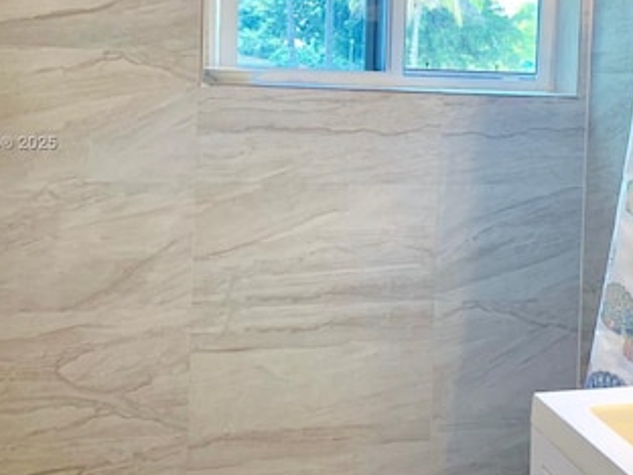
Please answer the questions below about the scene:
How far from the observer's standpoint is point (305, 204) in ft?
7.34

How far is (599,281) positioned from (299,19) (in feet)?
3.53

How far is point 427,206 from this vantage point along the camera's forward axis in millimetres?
2267

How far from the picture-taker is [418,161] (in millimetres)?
2246

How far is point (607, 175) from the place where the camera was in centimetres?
218

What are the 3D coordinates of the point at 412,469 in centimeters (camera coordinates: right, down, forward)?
(27, 62, 238)

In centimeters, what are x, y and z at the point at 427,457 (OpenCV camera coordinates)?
(30, 59, 238)

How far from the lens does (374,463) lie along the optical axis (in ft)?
7.75

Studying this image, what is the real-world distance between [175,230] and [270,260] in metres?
0.25

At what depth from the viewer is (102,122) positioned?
2.16 m

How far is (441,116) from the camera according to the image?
2234mm

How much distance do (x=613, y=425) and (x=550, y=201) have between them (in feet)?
3.23

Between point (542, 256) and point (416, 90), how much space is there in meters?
0.58

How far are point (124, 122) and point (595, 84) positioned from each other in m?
1.23

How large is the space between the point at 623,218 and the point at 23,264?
1.42 m

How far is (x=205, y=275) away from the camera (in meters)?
2.25

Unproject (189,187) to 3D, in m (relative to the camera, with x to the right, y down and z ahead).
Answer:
(-0.31, -0.13, 2.21)

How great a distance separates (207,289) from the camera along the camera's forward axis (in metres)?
2.25
